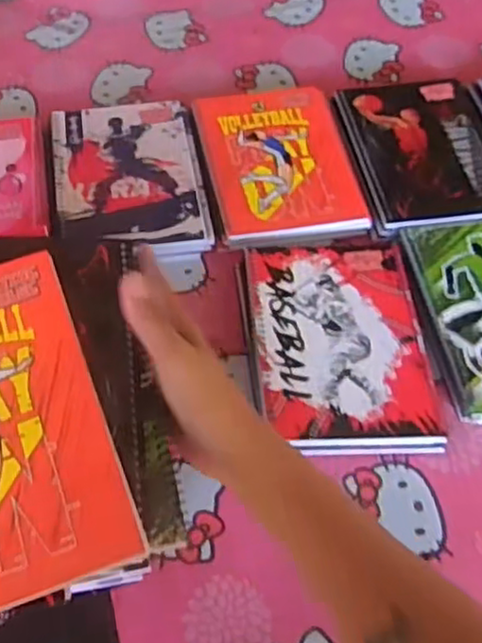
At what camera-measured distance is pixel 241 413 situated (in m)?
0.408

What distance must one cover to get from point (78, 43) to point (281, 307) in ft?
1.566

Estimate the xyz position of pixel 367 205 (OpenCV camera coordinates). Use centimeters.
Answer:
(12.9, -12.4, 73.3)

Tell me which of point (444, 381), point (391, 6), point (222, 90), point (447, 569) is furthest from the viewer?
point (391, 6)

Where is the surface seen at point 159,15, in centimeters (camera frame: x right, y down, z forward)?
(-11.2, -41.8, 89.6)

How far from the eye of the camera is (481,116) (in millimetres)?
817

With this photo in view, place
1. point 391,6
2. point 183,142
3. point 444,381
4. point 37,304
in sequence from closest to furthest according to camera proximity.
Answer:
point 37,304 → point 444,381 → point 183,142 → point 391,6

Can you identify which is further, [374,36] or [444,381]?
[374,36]

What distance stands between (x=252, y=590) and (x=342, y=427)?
5.91 inches

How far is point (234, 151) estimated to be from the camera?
0.751 m

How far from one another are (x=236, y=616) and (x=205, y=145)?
468 mm

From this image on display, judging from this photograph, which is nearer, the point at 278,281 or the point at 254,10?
the point at 278,281

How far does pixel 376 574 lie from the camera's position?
1.312 ft

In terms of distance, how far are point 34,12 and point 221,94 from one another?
29.8cm

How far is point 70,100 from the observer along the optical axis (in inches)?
31.63

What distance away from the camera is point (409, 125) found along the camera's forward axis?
0.790m

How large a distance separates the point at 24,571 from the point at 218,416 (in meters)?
0.132

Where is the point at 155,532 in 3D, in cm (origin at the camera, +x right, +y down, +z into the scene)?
(-5.1, 11.9, 40.0)

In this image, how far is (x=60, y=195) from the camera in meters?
0.697

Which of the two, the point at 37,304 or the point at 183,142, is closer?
the point at 37,304

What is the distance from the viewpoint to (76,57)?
2.777 ft

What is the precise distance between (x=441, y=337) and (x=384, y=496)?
15.7 centimetres

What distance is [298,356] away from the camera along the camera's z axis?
2.097ft
